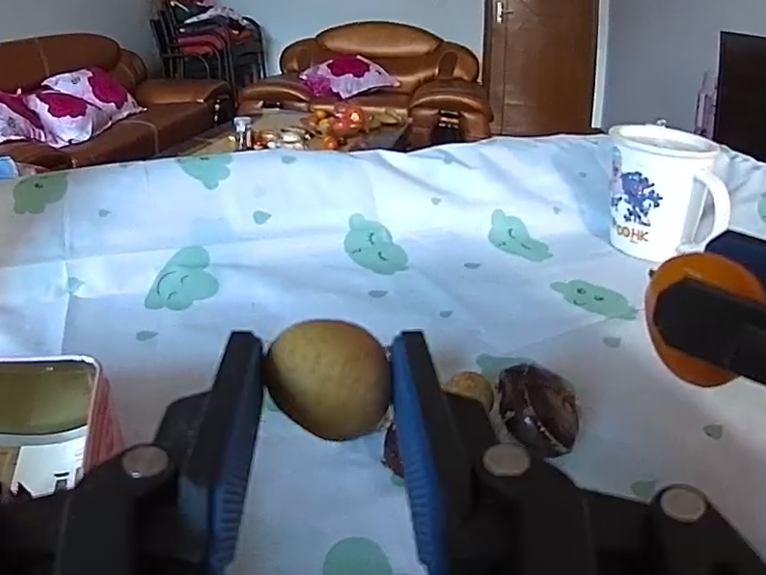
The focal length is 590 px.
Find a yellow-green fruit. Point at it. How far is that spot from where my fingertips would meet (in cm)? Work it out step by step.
Where the fingertips would meet: pixel (324, 354), depth ~ 13.1 cm
Yellow-green fruit: pixel (329, 374), depth ~ 11.0 cm
Ahead = object depth - fingertip depth = 11.0 - 13.1 = -2.1 cm
Right of the fingertips ~ 0.1 cm
Down from the fingertips ~ -0.1 cm
Distance = sqrt(ahead**2 + right**2 + down**2) = sqrt((-2.1)**2 + 0.1**2 + (-0.1)**2) = 2.1 cm
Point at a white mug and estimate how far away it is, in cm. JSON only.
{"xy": [661, 170], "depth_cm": 40.1}
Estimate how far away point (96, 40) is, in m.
3.44
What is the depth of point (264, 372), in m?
0.11
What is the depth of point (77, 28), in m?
3.56
